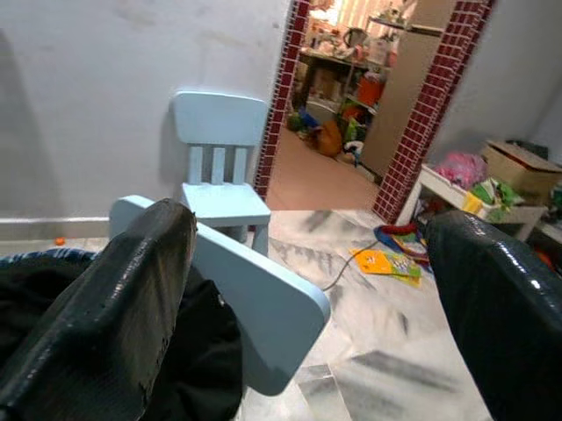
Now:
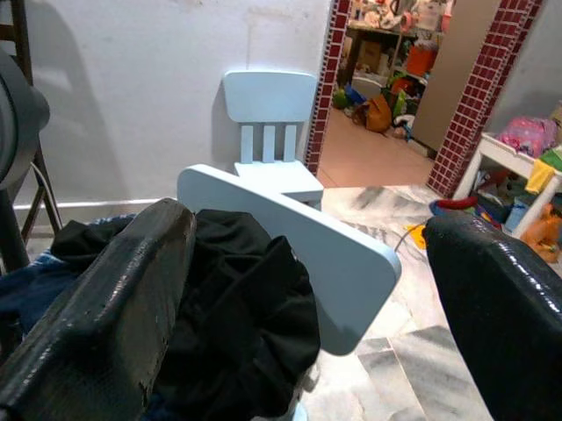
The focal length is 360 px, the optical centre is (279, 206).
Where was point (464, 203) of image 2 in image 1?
[406, 229]
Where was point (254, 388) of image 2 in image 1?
out of view
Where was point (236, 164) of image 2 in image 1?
[184, 185]
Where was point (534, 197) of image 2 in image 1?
hidden
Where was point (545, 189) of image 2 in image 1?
hidden
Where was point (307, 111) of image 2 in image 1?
[258, 136]
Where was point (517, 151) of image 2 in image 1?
[452, 183]
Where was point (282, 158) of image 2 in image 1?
[231, 180]
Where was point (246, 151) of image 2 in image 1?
[194, 172]
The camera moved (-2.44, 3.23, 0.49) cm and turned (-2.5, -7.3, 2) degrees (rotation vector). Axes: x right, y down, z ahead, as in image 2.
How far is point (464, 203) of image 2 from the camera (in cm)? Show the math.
Same point in image 1: (406, 229)
Lens distortion: small
Without the rotation = (406, 229) rotated by (2.5, 7.3, -2) degrees = (461, 209)
Parallax in y = 209 - 203 = 6 px, too small to triangulate
Depth by eye ≈ 187.4 cm
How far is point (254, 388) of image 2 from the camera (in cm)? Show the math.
Same point in image 1: out of view, so can't triangulate
Depth by eye ≈ 29.8 cm
